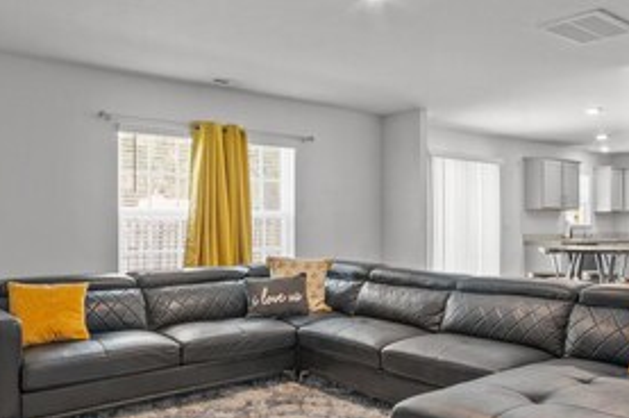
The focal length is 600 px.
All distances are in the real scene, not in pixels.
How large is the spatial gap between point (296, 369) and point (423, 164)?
10.4ft

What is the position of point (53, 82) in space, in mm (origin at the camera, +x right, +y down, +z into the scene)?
(-2010, -982, 4868)

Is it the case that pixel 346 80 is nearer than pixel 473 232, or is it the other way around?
pixel 346 80

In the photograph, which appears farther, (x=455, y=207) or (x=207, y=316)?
(x=455, y=207)

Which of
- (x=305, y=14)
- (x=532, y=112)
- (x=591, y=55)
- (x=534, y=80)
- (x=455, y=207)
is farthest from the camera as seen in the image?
(x=455, y=207)

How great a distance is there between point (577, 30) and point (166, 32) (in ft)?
8.90

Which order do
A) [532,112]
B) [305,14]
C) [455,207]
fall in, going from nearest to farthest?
[305,14]
[532,112]
[455,207]

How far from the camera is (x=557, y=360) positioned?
121 inches

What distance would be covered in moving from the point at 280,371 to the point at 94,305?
1339 millimetres

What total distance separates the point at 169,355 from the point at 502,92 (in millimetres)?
3960

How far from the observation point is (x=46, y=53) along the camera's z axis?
15.2 feet

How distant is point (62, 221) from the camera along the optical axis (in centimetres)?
492

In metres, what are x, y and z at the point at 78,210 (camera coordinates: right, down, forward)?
(-1.87, 0.01, 4.99)

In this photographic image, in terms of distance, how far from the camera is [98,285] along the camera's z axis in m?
4.20

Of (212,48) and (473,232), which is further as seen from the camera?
(473,232)

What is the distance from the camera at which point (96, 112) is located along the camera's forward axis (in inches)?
200

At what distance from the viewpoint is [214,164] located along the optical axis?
559cm

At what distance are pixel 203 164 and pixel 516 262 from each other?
17.7 feet

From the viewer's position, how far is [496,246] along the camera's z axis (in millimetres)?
8685

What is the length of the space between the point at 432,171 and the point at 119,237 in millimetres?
4309

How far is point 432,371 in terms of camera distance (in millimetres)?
3261

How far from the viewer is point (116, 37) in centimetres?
424

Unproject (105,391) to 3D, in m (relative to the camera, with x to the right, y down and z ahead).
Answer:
(-1.18, 1.05, 3.56)
